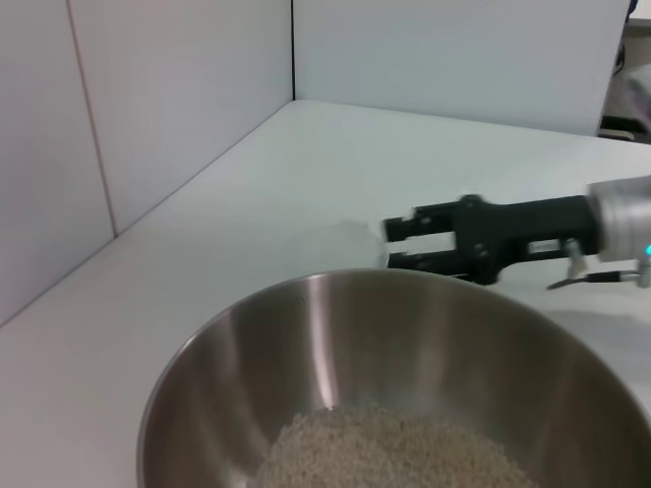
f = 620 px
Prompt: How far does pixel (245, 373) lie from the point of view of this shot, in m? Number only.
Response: 0.342

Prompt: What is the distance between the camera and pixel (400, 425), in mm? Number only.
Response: 373

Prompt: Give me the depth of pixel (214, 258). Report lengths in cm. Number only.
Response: 53.5

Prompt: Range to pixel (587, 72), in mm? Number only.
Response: 732

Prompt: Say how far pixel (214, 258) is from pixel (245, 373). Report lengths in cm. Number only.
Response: 20.8

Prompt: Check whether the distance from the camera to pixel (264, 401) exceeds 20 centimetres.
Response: Yes.

